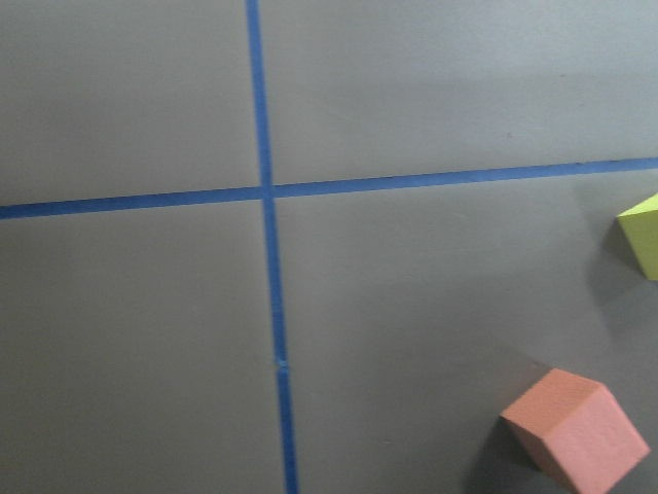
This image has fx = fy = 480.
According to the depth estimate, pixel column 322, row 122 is 37.9 centimeters from the camera.
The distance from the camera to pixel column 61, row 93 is 35.5 centimeters.
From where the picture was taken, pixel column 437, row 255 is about 38.6 centimeters away.
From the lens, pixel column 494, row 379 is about 38.7 centimeters away.
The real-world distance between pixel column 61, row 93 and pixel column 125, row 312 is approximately 17.0 centimeters.
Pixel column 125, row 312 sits 35.5 centimeters from the camera.
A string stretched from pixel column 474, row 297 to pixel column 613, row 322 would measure 12.4 centimeters.
